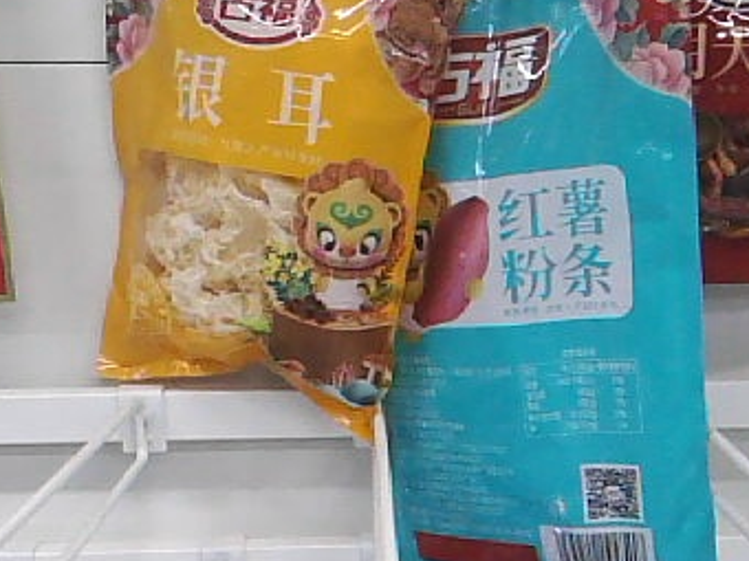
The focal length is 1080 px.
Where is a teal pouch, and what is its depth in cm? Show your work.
Location: (547, 399)
Edge pixels: (408, 291), (699, 275)
Apparent span = √((699 − 408)² + (291 − 275)²) = 291 px
True span ≈ 14.1 cm
Distance from the camera = focal length × true span ÷ apparent span = 1080 × 14.1 ÷ 291 = 52.3 cm
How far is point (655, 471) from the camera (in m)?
0.53
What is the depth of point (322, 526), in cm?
67.1
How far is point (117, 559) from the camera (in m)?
0.65
